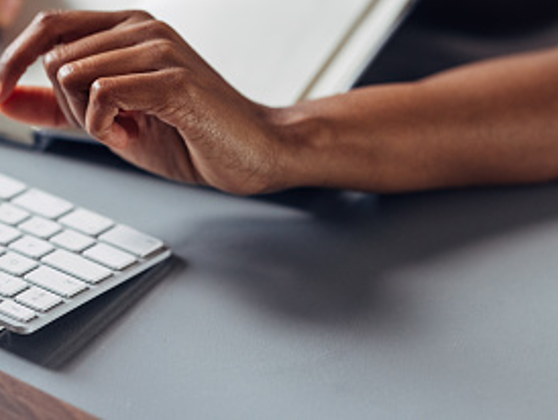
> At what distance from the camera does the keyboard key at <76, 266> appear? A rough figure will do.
Roughly 0.72 m from the viewpoint.
